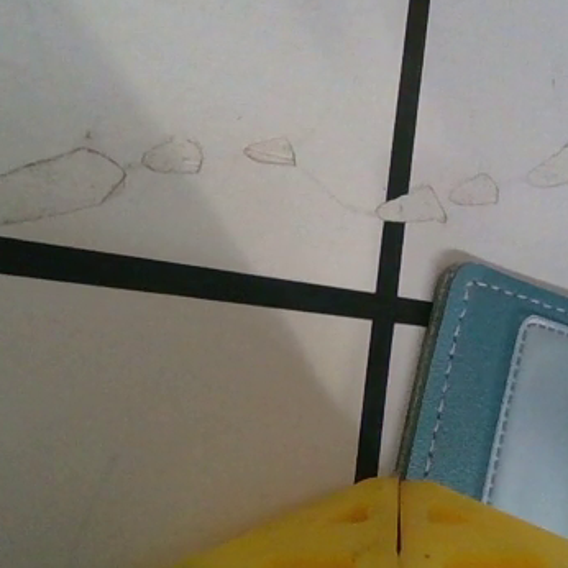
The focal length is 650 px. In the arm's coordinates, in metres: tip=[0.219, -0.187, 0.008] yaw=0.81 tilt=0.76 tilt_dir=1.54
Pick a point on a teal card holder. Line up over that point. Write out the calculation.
Teal card holder: pixel (455, 375)
Going straight down, the gripper lands at: (382, 511)
Error right in the picture ~ 0.011 m
Error up in the picture ~ 0.020 m
Picture right, in the arm's axes = (cos(yaw), sin(yaw)) = (cos(0.81), sin(0.81)) = (0.689, 0.724)
Picture up, in the arm's axes = (-sin(yaw), cos(yaw)) = (-0.724, 0.689)
Move = error right * picture right + error up * picture up = 0.011 * (0.689, 0.724) + 0.020 * (-0.724, 0.689) = (-0.007, 0.022) m
Goal = tip + move = (0.219, -0.187) + (-0.007, 0.022) = (0.212, -0.165) m
Length of the move = sqrt((-0.007)**2 + 0.022**2) = 0.023 m
Lined up before the move (within 0.02 m)? 0.023 >= 0.02, so no
